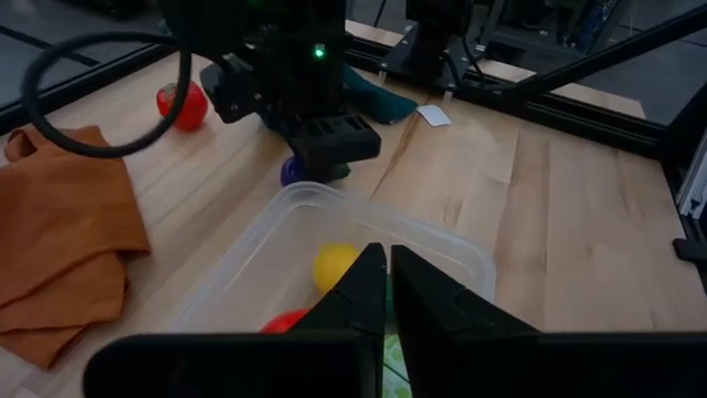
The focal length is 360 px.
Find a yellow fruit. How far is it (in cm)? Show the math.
Pixel: (337, 255)
Edges: (314, 283), (345, 244)
Apparent span = √((345 - 314)² + (283 - 244)²) = 50 px
Real span ≈ 3.8 cm
Depth = focal length · real span / apparent span = 360 · 3.8 / 50 = 27.4 cm
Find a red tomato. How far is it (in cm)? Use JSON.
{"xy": [194, 108], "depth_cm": 40.8}
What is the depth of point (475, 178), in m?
0.427
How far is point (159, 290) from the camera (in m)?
0.284
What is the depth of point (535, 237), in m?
0.372
